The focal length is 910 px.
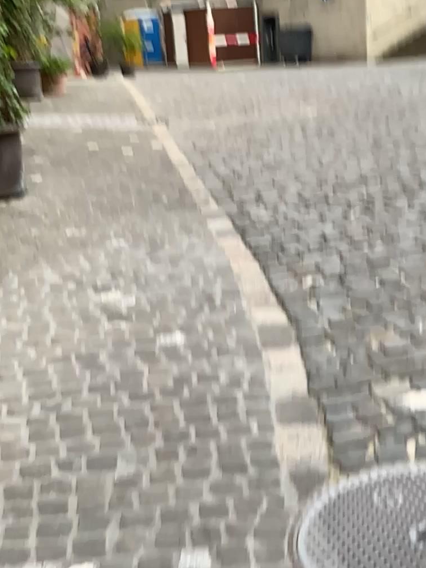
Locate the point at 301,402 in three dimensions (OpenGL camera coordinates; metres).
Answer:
(0.32, -0.42, -3.25)

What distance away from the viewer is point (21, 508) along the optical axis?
266 cm

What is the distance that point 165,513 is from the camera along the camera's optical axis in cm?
261

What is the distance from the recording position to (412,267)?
4.61m

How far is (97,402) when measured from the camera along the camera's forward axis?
3.26 m

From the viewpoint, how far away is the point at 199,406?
322 cm

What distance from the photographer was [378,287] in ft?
14.3

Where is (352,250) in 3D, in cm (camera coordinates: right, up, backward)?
(77, 18, -494)

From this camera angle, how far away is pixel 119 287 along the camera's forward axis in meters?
4.49

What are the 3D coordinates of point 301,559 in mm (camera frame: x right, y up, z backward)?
(230, -711, -2384)

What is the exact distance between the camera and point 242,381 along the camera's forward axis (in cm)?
342

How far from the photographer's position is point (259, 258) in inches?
193
